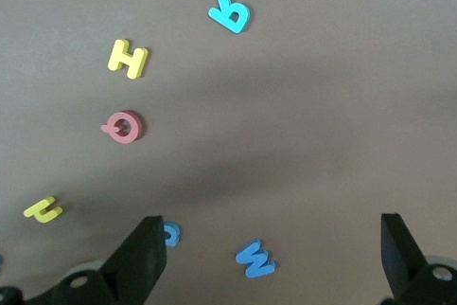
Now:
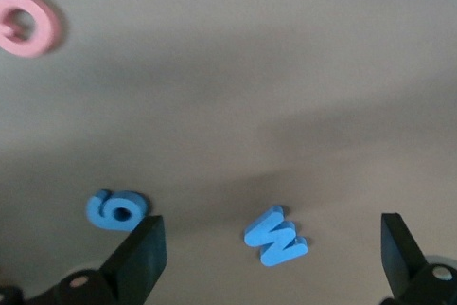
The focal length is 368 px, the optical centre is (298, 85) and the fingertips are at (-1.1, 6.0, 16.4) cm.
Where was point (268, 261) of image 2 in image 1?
[250, 275]
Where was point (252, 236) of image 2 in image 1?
[240, 256]
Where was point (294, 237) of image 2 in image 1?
[266, 260]
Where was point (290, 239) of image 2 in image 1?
[263, 261]
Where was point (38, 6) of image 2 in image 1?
[131, 116]
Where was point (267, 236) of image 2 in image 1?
[250, 257]
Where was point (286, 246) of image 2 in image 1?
[261, 265]
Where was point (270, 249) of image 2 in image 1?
[251, 266]
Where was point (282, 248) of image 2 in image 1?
[259, 266]
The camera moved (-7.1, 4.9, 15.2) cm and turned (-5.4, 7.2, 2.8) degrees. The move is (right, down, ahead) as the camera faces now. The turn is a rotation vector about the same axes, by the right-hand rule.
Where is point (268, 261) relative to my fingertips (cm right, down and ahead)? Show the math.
In image 1: (250, 275)
Lens distortion: small
Without the rotation = (250, 275) rotated by (5.4, -7.2, -2.8) degrees = (214, 240)
Disparity in x = 214 − 268 = -54 px
Pixels from centre = 214 − 298 = -84 px
Depth = (focal length × move right − pixels from centre × move ahead) ÷ disparity = (368 × (-7.1) − (-84) × 15.2) ÷ (-54) = (-2612.8 − (-1276.8)) ÷ (-54) = -1336 ÷ (-54) = 24.7 cm
Right of the camera = (x − centre x) × depth ÷ focal length = (268 − 298) × 24.7 ÷ 368 = -2.0 cm
Down from the camera = (y − centre y) × depth ÷ focal length = (261 − 85) × 24.7 ÷ 368 = 11.8 cm
From the fingertips = (right, down, depth) − fingertips = (-2.0, 11.8, 24.7) − (-1.1, 6.0, 16.4) = (-0.9, 5.8, 8.3) cm
Is that point where the fingertips would close? no
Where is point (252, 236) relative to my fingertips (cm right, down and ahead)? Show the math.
In image 1: (240, 256)
Lens distortion: small
Without the rotation = (240, 256) rotated by (5.4, -7.2, -2.8) degrees = (202, 223)
Disparity in x = 202 − 252 = -50 px
Pixels from centre = 202 − 298 = -96 px
Depth = (focal length × move right − pixels from centre × move ahead) ÷ disparity = (368 × (-7.1) − (-96) × 15.2) ÷ (-50) = (-2612.8 − (-1459.2)) ÷ (-50) = -1153.6 ÷ (-50) = 23.1 cm
Right of the camera = (x − centre x) × depth ÷ focal length = (252 − 298) × 23.1 ÷ 368 = -2.9 cm
Down from the camera = (y − centre y) × depth ÷ focal length = (236 − 85) × 23.1 ÷ 368 = 9.5 cm
From the fingertips = (right, down, depth) − fingertips = (-2.9, 9.5, 23.1) − (-1.1, 6.0, 16.4) = (-1.8, 3.5, 6.7) cm
Is that point where the fingertips would close? no
